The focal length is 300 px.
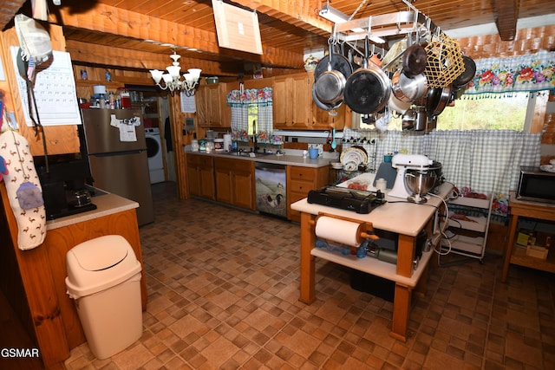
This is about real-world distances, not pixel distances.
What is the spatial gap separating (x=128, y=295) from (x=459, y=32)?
3759 millimetres

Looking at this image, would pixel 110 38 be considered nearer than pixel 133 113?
Yes

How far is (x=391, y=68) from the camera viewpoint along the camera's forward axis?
7.29 feet

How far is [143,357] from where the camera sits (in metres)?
1.91

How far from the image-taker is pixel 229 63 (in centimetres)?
499

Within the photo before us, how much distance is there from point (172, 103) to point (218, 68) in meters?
1.04

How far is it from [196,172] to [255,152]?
3.96 feet

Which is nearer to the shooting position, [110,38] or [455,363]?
[455,363]

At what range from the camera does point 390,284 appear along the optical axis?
2.41 m

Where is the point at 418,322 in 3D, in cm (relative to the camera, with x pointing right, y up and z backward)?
(103, -101, -217)

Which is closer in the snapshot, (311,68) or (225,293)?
(225,293)

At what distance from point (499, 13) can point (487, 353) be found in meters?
2.38

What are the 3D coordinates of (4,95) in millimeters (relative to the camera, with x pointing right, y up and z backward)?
(-1482, 485, -1612)

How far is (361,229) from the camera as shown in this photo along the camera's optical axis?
6.05 ft

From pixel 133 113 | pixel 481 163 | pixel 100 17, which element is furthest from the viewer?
pixel 133 113

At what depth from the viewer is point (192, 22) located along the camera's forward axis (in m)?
2.90

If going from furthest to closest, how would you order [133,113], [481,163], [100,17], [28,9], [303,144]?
[303,144]
[133,113]
[481,163]
[100,17]
[28,9]

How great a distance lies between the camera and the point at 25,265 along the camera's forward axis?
5.59 ft

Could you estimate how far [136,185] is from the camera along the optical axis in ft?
13.1

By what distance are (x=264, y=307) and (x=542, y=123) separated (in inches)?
119

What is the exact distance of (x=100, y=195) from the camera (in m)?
2.45

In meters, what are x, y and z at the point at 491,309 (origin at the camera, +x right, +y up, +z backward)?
(1.66, -0.97, -2.30)

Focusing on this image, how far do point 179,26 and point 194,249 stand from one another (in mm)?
2378
